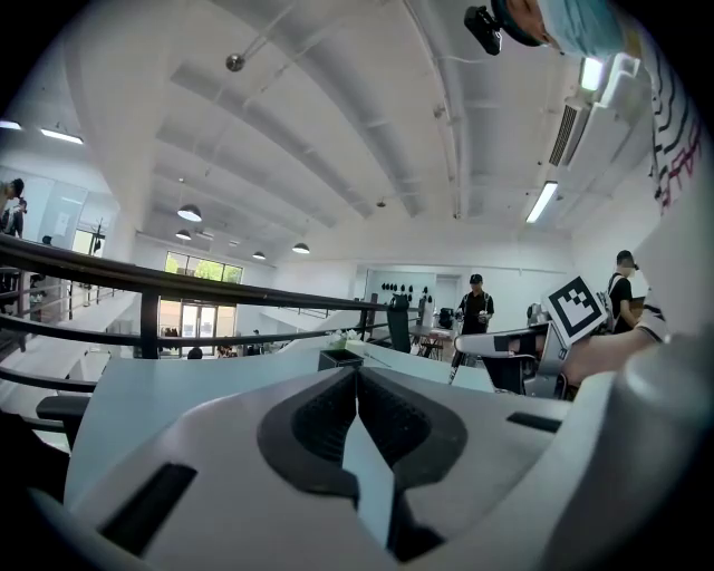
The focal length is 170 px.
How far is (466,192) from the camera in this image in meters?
2.94

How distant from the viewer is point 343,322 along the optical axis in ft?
11.33

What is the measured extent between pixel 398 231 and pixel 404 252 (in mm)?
698

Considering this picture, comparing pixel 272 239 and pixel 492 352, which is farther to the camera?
pixel 272 239

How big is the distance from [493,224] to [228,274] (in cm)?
890.6

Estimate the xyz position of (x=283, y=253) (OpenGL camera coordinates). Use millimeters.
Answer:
(-3161, 1347, -6920)

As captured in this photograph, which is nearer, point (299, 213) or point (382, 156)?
point (382, 156)

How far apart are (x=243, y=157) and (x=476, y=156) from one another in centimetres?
471.1

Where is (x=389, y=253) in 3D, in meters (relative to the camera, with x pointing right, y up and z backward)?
(0.994, 0.931, -4.949)

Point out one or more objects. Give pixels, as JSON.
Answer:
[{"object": "holder", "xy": [340, 360]}]

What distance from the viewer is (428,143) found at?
2264 mm

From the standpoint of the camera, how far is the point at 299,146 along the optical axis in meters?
2.76

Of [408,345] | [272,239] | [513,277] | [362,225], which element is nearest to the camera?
[408,345]

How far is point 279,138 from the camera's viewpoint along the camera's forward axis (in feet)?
7.99

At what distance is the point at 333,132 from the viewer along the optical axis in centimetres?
238.3

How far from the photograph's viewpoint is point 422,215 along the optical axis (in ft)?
15.03

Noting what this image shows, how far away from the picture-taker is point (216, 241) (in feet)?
15.90

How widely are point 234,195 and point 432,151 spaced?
5.12 m
